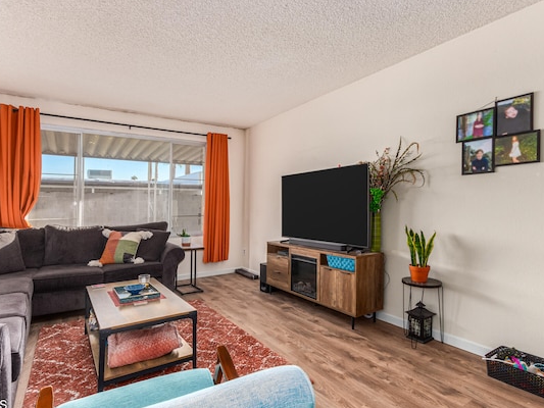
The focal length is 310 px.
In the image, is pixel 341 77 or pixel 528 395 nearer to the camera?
pixel 528 395

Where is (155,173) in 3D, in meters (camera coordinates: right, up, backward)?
(-1.86, 0.48, -4.92)

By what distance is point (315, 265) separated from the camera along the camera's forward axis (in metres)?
3.49

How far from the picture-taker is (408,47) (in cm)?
285

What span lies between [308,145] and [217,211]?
6.31 ft

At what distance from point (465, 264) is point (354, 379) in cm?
135

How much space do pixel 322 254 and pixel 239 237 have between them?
2447 mm

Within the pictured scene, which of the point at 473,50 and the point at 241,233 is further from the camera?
the point at 241,233

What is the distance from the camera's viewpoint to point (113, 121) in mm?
4473

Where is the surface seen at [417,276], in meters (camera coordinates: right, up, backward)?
(1.22, -0.61, -2.66)

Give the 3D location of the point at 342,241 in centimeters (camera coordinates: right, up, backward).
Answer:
(73, -39, -329)

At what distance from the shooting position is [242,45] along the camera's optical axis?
275 cm

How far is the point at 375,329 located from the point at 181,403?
2.82 meters

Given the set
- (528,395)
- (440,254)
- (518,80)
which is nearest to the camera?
(528,395)

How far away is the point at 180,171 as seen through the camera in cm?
513

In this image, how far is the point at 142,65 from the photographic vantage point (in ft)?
10.2

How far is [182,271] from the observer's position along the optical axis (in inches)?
193

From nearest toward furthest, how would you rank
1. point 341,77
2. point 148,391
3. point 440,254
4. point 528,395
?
1. point 148,391
2. point 528,395
3. point 440,254
4. point 341,77

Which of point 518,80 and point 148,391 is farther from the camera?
point 518,80

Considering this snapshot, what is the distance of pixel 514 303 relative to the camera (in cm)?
236

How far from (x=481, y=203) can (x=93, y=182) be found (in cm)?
464

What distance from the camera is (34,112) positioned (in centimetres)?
386

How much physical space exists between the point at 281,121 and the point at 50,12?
10.2ft
